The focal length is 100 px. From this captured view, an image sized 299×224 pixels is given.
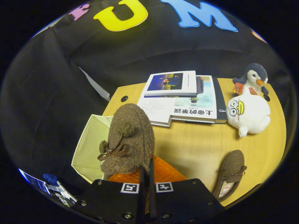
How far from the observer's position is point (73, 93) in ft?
2.328

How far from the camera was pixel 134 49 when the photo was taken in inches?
19.32

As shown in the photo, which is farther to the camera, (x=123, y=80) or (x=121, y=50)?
(x=123, y=80)

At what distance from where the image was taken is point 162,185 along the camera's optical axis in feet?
0.196

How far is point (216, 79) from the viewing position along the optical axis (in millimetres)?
407

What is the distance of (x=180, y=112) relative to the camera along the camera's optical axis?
1.123 feet

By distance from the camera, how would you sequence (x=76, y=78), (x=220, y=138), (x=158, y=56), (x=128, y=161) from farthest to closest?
(x=76, y=78), (x=158, y=56), (x=220, y=138), (x=128, y=161)

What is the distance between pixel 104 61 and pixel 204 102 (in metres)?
0.713

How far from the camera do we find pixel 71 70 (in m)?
0.650

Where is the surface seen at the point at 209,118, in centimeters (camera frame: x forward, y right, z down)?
(28.8, 19.1, 2.2)

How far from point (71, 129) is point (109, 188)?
3.072 feet

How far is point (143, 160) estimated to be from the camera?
0.105 meters

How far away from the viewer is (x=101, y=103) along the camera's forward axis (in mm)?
1004

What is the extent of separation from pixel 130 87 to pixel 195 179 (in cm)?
73.3

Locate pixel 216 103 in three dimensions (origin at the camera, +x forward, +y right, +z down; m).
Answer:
(0.332, 0.256, -0.040)

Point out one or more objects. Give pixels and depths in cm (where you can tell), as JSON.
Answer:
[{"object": "storage box", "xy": [88, 146], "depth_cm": 34.1}, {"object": "brown fuzzy shoe", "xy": [128, 136], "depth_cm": 12.7}, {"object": "wooden table", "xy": [194, 146], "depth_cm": 31.8}, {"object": "orange insole", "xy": [162, 174], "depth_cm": 8.5}, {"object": "grey penguin", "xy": [253, 79]}]

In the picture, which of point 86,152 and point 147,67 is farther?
point 147,67

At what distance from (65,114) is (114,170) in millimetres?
880
